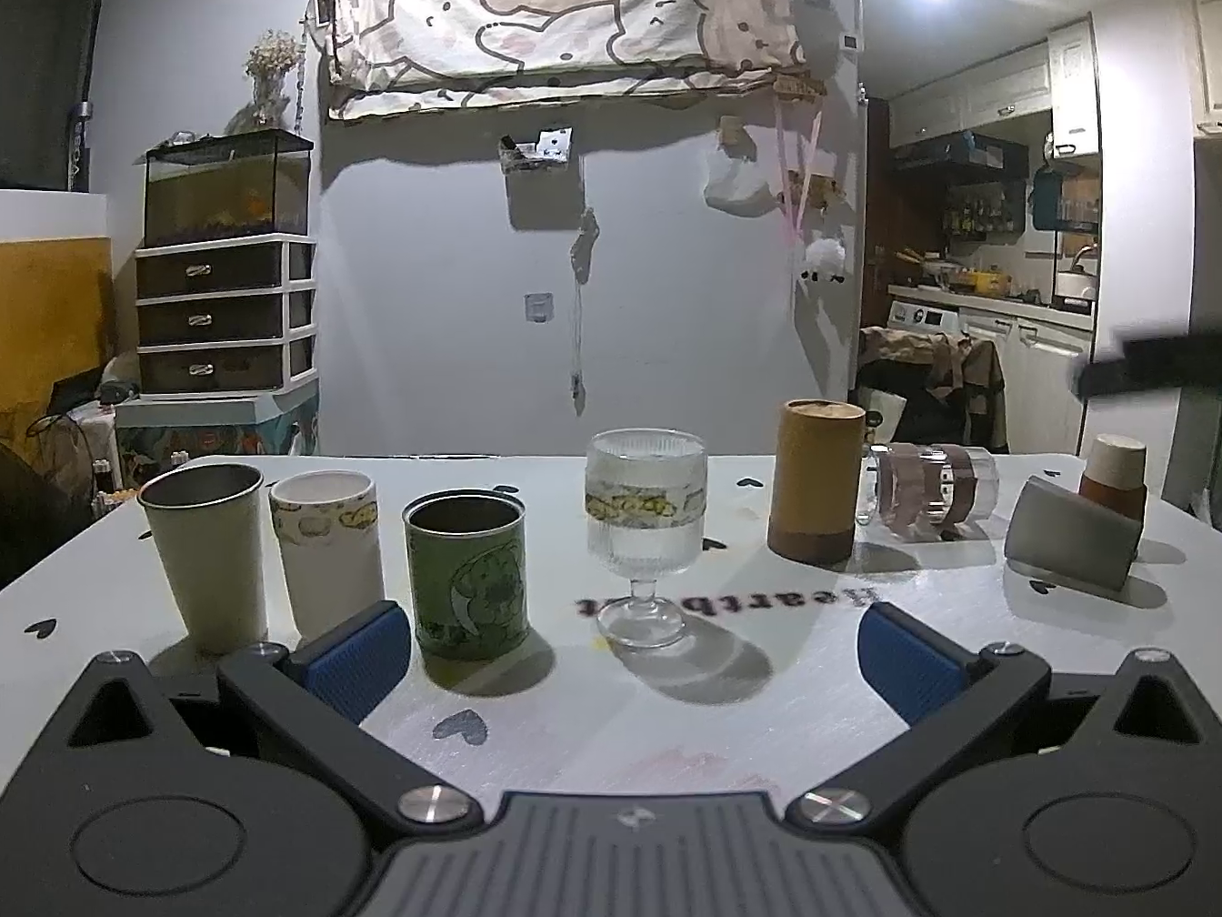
Query: Give a pixel on a metal tumbler, and its distance along the optical axis in inches.
Result: (205, 555), 12.9 inches
Query: What distance is the white table @ (773, 660) from the camera at in inches?
Result: The camera is separated from the white table @ (773, 660) by 15.1 inches.
